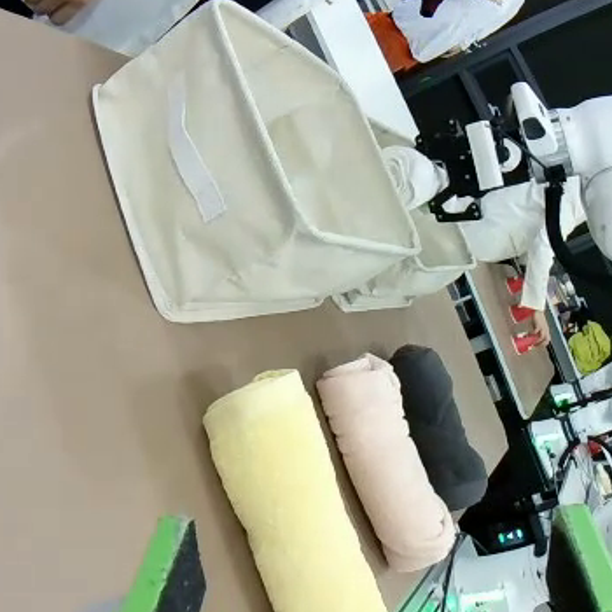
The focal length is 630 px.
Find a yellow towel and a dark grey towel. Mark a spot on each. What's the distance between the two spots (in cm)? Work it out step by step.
Yellow towel: pixel (271, 459), depth ≈ 42.7 cm
Dark grey towel: pixel (455, 464), depth ≈ 74.7 cm
Difference across the image ≈ 18.3 cm
Depth difference = 74.7 - 42.7 = 32.0 cm
Total distance = √(difference across the image² + depth difference²) = √(18.3² + 32.0²) = 36.9 cm
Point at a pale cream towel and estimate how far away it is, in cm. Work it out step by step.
Pixel: (361, 392)
Opposite edges: (349, 365), (427, 565)
Apparent size = √((427 - 349)² + (565 - 365)²) = 215 px
Real size ≈ 21.2 cm
Depth = focal length · real size / apparent size = 630 · 21.2 / 215 = 62.1 cm
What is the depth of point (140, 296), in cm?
44.2
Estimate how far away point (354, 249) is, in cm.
49.0
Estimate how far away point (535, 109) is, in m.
0.691
